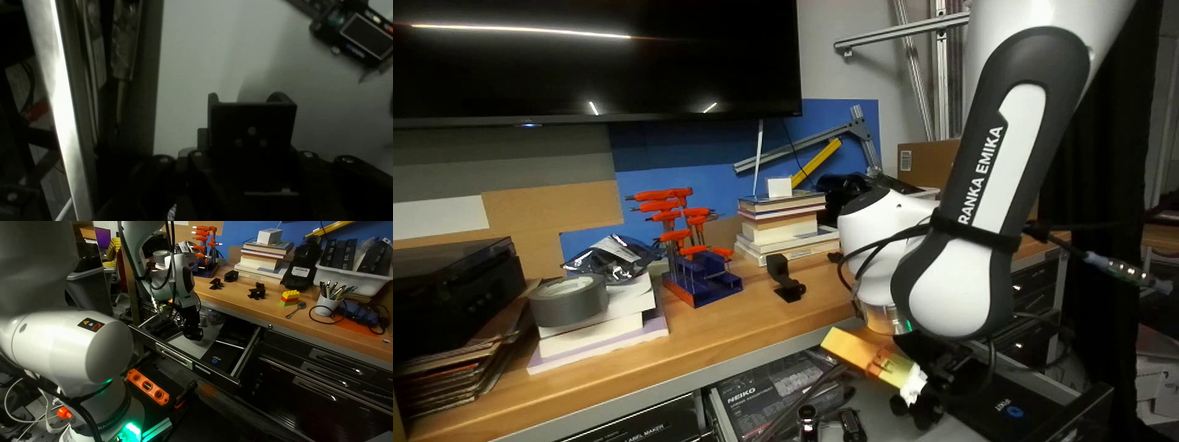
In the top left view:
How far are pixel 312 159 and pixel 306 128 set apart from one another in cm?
11.3

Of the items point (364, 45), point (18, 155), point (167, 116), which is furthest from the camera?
point (18, 155)

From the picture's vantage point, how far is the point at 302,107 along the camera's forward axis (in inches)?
8.32

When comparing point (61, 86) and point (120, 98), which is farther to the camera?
point (120, 98)

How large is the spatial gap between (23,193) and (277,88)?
0.278 m

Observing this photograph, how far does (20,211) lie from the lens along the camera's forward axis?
22.5 centimetres

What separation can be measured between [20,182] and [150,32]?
0.221 meters

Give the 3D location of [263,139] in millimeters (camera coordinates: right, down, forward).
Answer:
(38, 16, 128)

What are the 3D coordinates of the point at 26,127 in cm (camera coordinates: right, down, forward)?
(-23.0, 2.1, 30.3)

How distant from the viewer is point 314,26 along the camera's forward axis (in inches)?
6.57

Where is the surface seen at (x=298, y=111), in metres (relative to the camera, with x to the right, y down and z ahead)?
(0.096, 0.000, 0.214)

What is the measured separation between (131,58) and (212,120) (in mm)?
100

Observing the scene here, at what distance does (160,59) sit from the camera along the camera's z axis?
19.7cm

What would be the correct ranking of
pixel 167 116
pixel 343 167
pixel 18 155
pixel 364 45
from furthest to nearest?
pixel 18 155
pixel 167 116
pixel 364 45
pixel 343 167

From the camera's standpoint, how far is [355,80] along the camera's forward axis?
0.632 feet

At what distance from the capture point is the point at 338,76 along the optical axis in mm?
192

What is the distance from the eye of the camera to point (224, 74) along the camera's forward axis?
200mm

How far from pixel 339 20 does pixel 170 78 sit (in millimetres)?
137

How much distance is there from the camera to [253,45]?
0.602 feet

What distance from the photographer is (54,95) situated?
14.4cm

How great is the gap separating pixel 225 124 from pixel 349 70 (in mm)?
134

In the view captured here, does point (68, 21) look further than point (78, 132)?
No

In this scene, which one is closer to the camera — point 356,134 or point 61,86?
point 61,86
